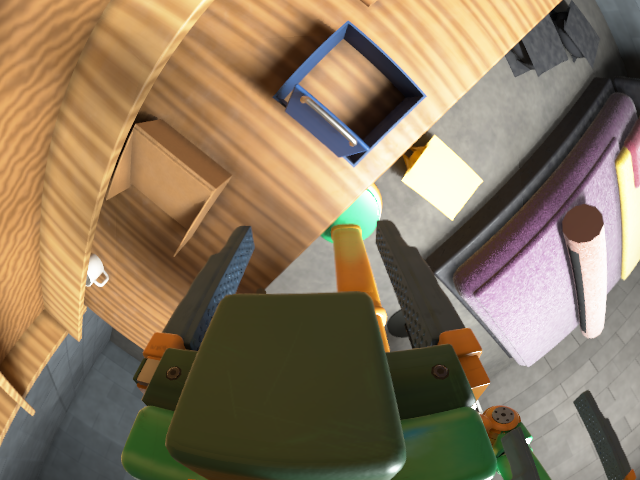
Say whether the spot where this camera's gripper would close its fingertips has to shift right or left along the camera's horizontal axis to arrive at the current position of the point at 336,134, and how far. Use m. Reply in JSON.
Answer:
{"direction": "right", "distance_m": 0.026}

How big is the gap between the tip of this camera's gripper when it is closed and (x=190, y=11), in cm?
37.0

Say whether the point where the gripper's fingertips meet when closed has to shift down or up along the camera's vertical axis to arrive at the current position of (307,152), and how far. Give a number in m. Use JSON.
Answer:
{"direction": "up", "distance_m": 0.174}

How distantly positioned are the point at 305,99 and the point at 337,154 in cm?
14.2

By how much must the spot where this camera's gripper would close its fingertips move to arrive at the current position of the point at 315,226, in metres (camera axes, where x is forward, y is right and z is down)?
(0.419, -0.006, -0.027)

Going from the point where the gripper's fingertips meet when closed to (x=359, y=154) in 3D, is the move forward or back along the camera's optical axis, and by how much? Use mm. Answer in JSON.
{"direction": "forward", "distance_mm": 269}

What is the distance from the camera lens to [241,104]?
45.8cm

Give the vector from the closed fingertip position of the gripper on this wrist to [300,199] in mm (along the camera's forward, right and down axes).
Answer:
(388, -38, -84)

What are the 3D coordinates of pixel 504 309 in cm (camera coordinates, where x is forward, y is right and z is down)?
(127.2, 112.8, 42.5)

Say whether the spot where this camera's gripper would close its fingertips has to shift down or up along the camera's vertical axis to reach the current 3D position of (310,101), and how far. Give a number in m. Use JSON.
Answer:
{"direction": "up", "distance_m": 0.154}

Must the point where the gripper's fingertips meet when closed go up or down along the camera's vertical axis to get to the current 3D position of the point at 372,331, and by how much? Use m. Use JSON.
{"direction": "down", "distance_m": 0.019}

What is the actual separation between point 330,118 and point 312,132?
113 mm

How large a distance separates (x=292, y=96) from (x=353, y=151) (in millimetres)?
111

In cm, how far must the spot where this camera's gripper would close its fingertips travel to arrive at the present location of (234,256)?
5.7

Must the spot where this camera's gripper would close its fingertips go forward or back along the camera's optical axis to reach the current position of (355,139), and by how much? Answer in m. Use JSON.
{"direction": "forward", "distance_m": 0.121}

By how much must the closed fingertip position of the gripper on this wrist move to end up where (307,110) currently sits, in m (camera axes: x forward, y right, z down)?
(0.143, -0.012, -0.166)

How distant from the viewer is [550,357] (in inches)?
79.54

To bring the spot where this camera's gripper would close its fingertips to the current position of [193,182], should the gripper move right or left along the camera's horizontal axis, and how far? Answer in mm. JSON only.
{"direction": "left", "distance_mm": 230}

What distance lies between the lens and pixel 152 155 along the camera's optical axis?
41.3 centimetres

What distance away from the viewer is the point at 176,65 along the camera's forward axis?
1.330ft
